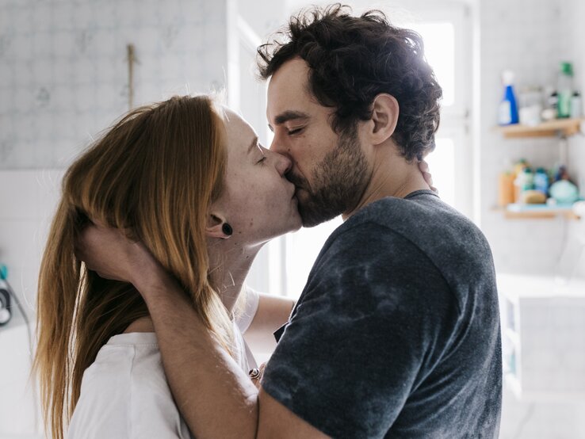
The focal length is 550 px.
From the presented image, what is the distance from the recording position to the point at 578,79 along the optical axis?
2.82 m

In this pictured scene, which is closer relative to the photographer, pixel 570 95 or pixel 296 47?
pixel 296 47

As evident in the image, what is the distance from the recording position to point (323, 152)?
3.51ft

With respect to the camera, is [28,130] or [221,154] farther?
[28,130]

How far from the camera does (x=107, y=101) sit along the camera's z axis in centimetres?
229

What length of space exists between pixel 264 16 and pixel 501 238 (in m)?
1.88

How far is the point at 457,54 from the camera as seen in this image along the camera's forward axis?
3.39 m

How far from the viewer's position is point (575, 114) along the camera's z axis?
273 cm

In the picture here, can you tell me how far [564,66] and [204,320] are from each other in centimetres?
263

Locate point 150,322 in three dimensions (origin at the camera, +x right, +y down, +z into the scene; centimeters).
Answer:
(-24, 17, 91)

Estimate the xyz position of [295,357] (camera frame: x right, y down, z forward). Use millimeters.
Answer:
(4, 179, 705)

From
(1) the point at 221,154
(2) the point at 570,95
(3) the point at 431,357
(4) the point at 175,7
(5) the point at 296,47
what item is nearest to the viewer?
(3) the point at 431,357

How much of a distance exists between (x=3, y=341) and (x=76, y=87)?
1.06 m

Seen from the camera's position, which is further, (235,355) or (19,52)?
(19,52)

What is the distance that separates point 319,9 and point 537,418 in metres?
2.79

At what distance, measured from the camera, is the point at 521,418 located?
122 inches

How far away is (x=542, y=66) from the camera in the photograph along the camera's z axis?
3062 millimetres

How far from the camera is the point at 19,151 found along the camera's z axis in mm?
2363

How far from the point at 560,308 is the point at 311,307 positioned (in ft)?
6.42

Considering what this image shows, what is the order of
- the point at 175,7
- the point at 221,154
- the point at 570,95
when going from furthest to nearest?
the point at 570,95 → the point at 175,7 → the point at 221,154

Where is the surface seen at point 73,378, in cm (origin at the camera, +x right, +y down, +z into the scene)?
(-37, 27, 93)

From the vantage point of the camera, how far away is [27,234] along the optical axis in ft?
7.69

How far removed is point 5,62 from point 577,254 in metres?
2.91
